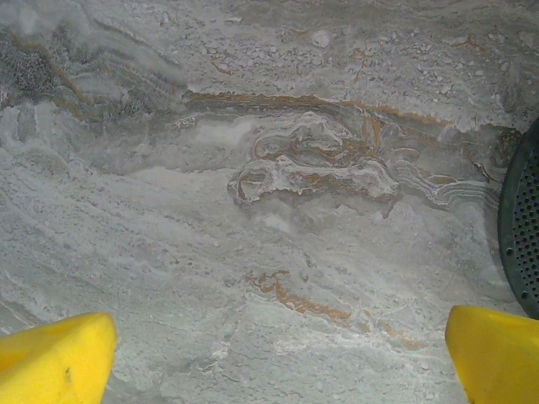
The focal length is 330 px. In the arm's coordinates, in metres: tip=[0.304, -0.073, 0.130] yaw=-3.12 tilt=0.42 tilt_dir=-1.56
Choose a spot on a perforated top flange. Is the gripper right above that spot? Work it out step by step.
Perforated top flange: pixel (519, 198)
Where the gripper would land: (277, 252)
Gap right in the image ~ 0.148 m
Gap up in the image ~ 0.034 m
Image right, in the arm's axes = (cos(yaw), sin(yaw)) = (cos(-3.12), sin(-3.12)) = (-1.000, -0.022)
Image up, in the arm's axes = (-sin(yaw), cos(yaw)) = (0.022, -1.000)
Move = gap right * image right + gap up * image up = 0.148 * (-1.000, -0.022) + 0.034 * (0.022, -1.000) = (-0.147, -0.037) m
New position = tip + move = (0.304, -0.073) + (-0.147, -0.037) = (0.157, -0.110) m
Distance to move = sqrt((-0.147)**2 + (-0.037)**2) = 0.152 m
Lined up (within 0.02 m)? 0.152 >= 0.02, so no
